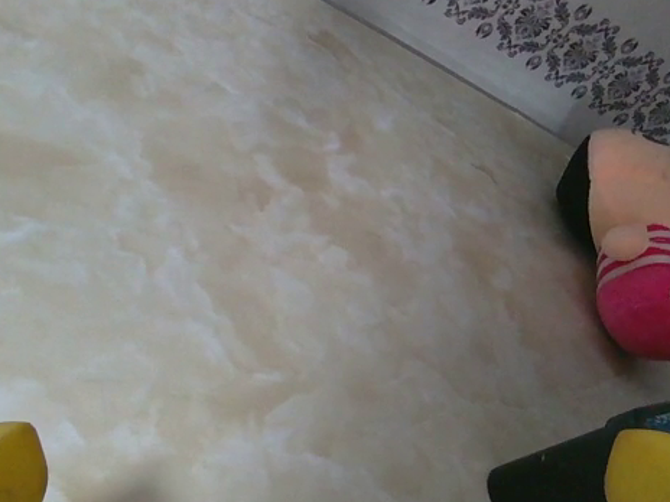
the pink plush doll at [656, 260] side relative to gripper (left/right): Right.
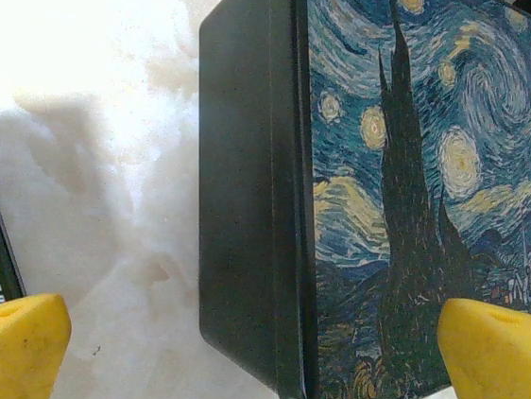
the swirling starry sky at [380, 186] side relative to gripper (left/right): Right.
